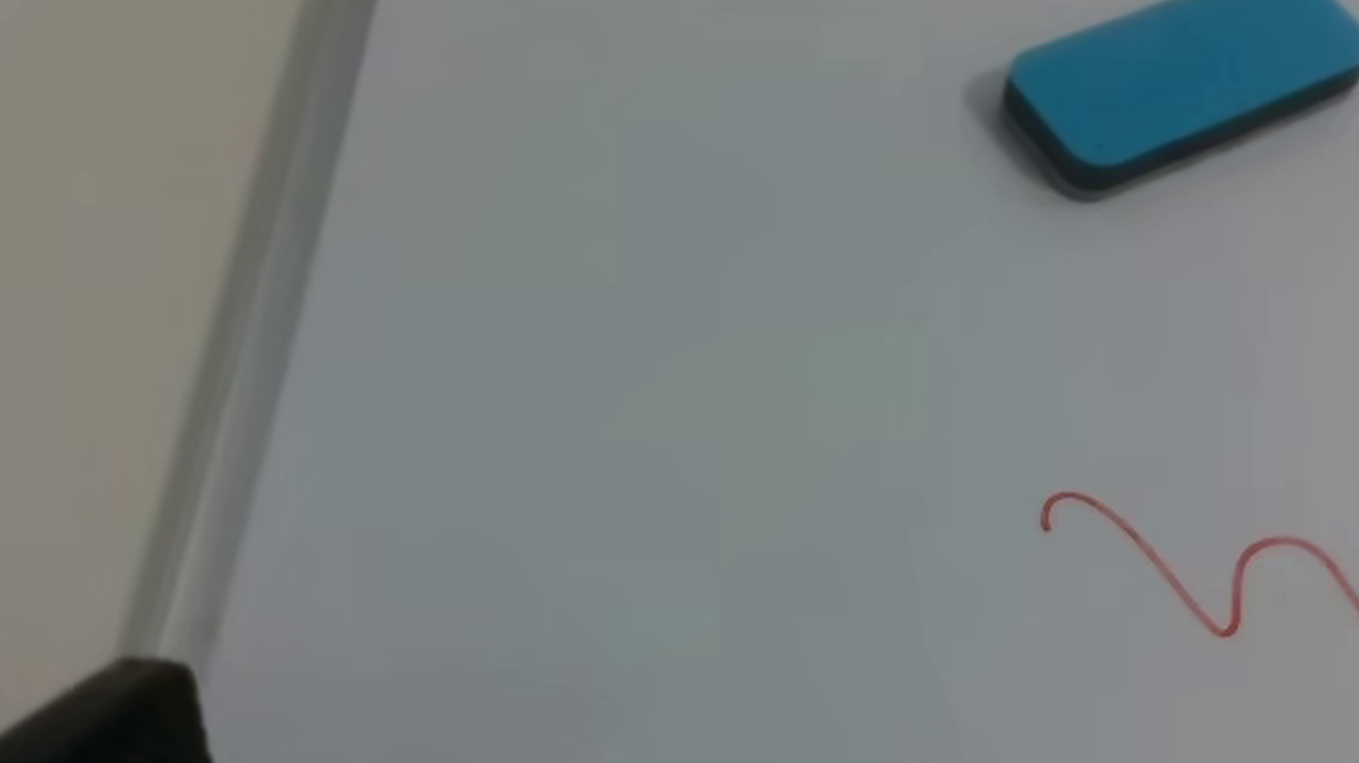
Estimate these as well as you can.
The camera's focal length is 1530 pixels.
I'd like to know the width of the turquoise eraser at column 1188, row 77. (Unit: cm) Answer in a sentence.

Width-wise, the turquoise eraser at column 1188, row 77 comes in at 5.1cm.

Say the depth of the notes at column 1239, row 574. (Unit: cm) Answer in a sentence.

The camera sees the notes at column 1239, row 574 at a depth of 38.7cm.

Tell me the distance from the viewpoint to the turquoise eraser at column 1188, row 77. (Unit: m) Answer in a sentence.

The turquoise eraser at column 1188, row 77 appears at a camera distance of 0.459m.

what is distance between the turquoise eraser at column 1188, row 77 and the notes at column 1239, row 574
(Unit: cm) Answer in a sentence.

The segment joining the turquoise eraser at column 1188, row 77 and the notes at column 1239, row 574 has a length of 15.9cm.

